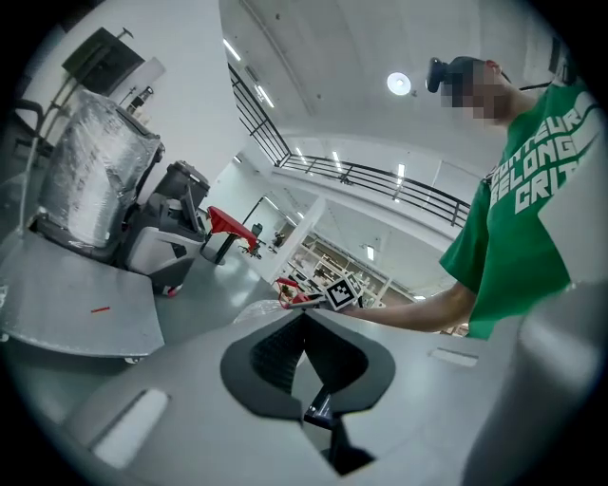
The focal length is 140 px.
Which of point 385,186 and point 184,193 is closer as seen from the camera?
point 184,193

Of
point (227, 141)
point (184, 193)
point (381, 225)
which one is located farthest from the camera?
point (381, 225)

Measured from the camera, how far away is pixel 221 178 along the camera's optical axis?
4.541 m

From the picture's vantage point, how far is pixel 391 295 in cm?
582.7

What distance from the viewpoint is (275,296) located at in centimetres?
278.1

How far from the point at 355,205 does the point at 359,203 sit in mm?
87

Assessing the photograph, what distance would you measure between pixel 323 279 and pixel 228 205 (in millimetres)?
4671

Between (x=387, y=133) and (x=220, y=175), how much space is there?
18.123 ft

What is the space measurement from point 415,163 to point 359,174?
2.659 meters

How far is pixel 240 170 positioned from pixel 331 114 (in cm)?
412.1

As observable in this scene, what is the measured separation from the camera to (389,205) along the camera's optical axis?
2375 mm

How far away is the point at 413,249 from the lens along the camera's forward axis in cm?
295.7

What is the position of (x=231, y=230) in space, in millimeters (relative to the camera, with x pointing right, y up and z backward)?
(-1027, 170, -1958)

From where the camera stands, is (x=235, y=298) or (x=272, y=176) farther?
(x=272, y=176)

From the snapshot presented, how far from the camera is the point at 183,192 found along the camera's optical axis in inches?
51.12

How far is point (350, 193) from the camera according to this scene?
2832 millimetres

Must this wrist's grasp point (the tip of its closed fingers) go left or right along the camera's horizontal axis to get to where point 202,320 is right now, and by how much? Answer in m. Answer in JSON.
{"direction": "left", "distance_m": 0.903}

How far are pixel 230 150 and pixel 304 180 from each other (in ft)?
6.618

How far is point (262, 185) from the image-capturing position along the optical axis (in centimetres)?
591.7

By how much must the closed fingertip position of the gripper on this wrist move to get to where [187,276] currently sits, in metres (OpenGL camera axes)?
(-1.351, -0.356, -1.294)

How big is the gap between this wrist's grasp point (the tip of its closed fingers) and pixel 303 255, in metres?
3.207

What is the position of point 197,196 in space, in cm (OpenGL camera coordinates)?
(-126.2, 55.3, -146.3)

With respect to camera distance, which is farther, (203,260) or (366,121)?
(366,121)

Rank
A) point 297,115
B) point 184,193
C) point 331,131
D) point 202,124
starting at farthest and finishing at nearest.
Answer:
point 297,115
point 331,131
point 202,124
point 184,193

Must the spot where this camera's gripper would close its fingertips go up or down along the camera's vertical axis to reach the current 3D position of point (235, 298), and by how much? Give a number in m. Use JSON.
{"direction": "down", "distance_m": 0.708}

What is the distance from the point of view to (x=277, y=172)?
14.109 feet

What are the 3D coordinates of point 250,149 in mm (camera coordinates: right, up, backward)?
(-1505, 2686, -3626)
